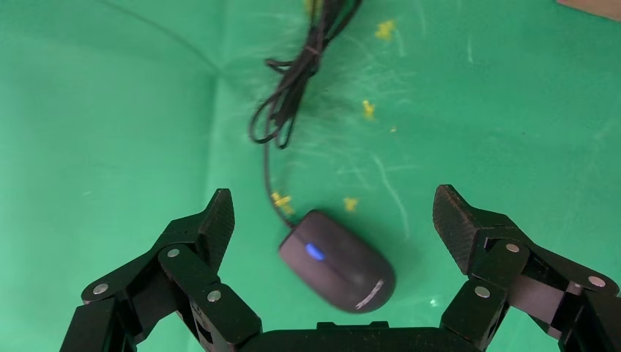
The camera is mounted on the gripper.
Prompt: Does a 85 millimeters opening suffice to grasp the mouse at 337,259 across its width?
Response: yes

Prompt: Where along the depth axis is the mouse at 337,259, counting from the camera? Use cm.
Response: 25.5 centimeters

